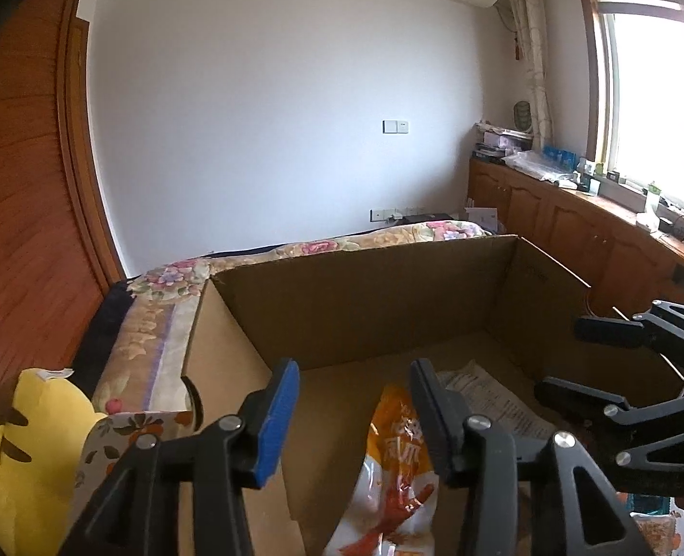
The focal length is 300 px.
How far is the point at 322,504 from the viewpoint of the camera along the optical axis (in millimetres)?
172

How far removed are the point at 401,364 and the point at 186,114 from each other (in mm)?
1797

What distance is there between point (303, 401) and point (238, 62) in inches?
70.45

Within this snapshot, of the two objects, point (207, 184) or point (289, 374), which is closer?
point (289, 374)

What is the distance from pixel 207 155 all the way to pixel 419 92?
1.368m

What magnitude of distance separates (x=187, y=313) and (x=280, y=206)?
117.6cm

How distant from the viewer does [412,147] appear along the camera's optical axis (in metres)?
1.772

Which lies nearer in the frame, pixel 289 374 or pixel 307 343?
pixel 289 374

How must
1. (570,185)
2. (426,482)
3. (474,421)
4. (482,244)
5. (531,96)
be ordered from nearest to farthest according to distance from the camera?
(474,421)
(426,482)
(482,244)
(570,185)
(531,96)

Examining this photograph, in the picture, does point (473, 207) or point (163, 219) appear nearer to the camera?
point (163, 219)

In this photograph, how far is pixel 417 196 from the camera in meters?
1.968

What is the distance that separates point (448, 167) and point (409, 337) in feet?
6.292

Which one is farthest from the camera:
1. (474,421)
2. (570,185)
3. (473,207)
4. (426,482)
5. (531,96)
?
(473,207)

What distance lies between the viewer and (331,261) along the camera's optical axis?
0.239 metres

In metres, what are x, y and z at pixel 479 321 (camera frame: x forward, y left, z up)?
(0.317, -0.160, -0.050)

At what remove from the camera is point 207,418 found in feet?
0.447

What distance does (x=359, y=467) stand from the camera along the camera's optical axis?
0.655 ft

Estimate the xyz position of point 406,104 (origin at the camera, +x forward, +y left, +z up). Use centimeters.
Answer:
(161.7, -39.4, 110.8)

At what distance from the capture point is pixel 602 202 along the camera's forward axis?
1012 mm

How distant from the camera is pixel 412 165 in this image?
1840mm

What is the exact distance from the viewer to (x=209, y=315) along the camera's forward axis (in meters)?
0.192

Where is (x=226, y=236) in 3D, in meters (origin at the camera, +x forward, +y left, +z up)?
(1.824, 0.759, 0.276)

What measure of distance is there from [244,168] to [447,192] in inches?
54.76
